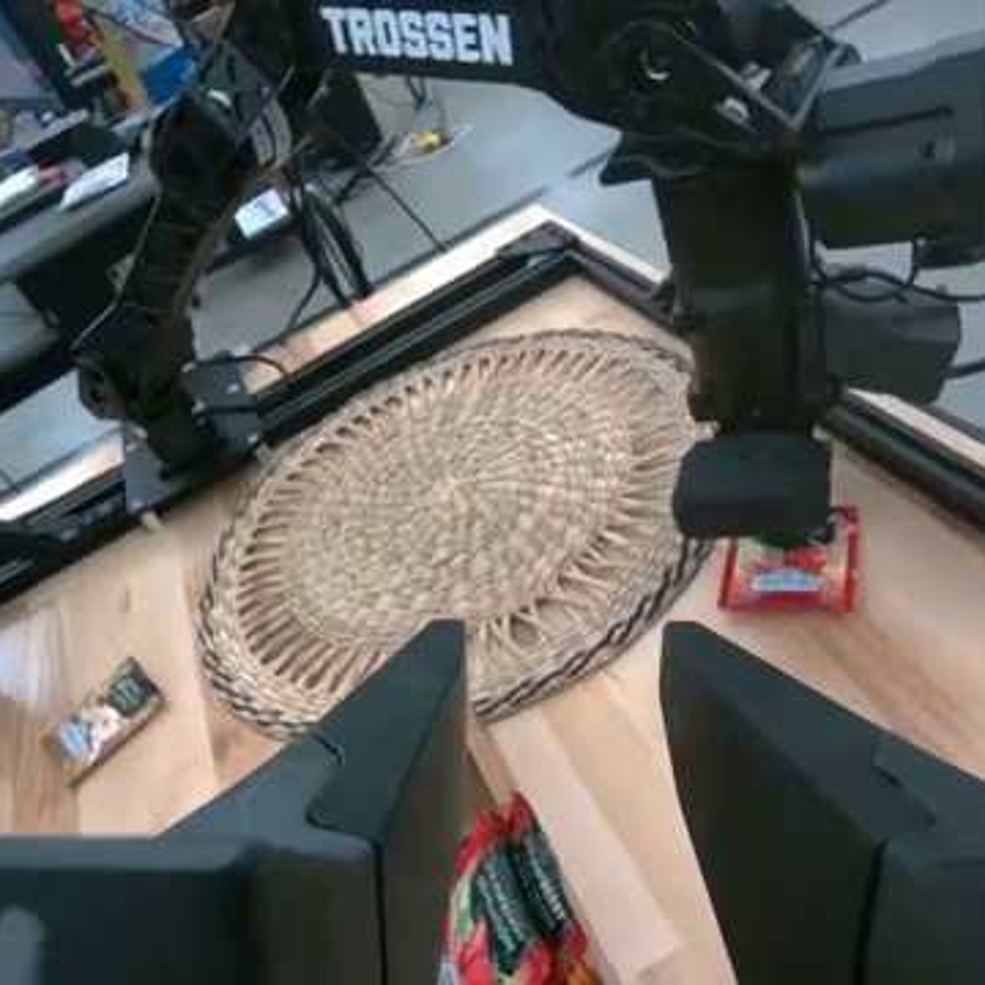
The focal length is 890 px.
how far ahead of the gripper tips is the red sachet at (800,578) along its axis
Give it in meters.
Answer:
0.297 meters.
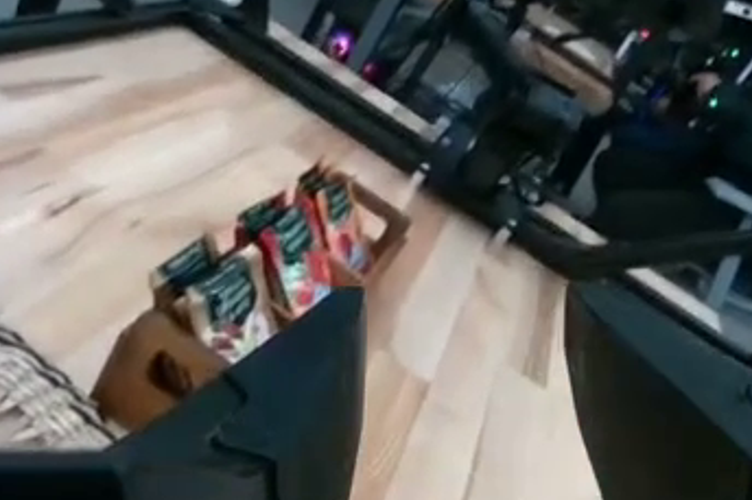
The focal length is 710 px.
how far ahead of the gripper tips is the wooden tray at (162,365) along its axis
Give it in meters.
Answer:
0.178 meters.
